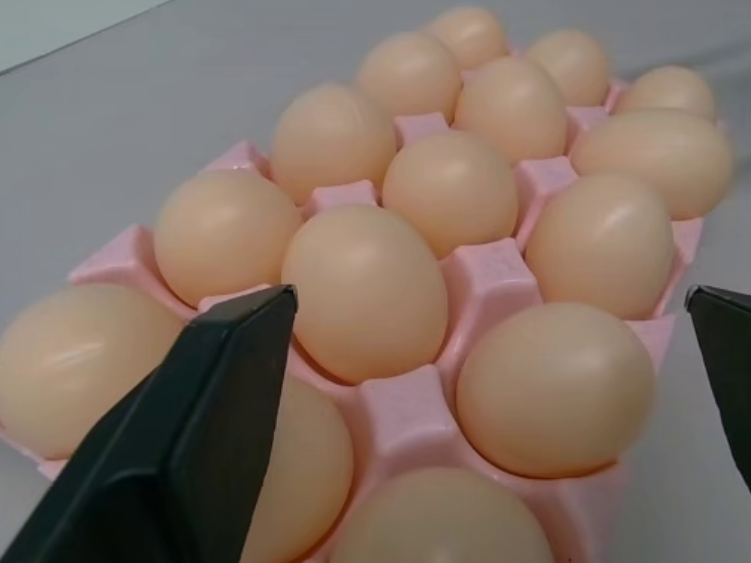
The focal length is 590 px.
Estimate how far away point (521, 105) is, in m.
0.186
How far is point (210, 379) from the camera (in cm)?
6.7
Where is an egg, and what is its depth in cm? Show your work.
Position in the image: (442, 539)
Edge pixels: (340, 534), (550, 548)
Size in pixels = sqrt((550 - 340)**2 + (548 - 534)**2) = 210 px
Real size ~ 3.7 cm
Depth = focal length * real size / size in pixels = 590 * 3.7 / 210 = 10.4 cm
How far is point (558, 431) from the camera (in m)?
0.115
